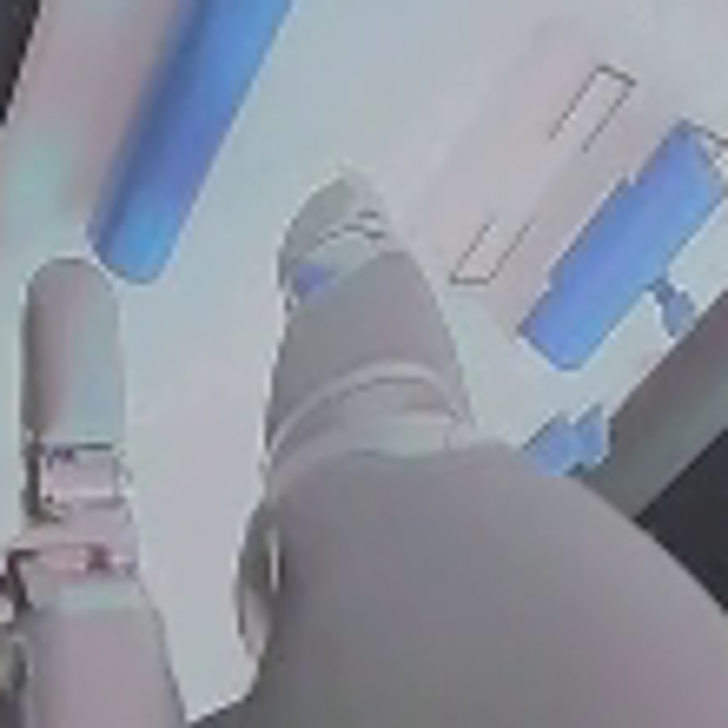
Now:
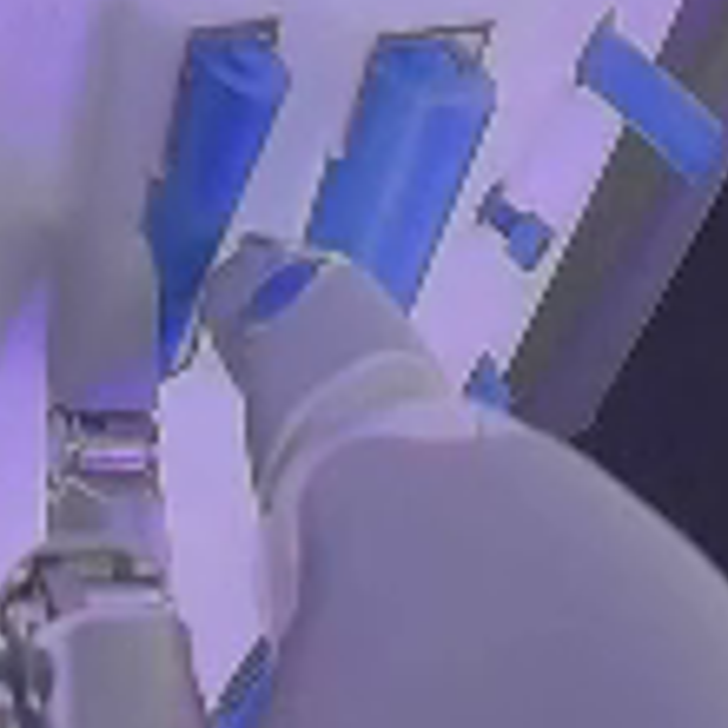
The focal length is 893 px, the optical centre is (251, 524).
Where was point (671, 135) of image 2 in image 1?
out of view
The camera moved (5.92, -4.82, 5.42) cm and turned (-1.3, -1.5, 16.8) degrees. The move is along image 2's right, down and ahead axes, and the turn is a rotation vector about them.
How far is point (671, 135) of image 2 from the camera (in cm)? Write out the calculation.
Match in image 1: out of view, so can't triangulate
Estimated depth ≈ 21.6 cm
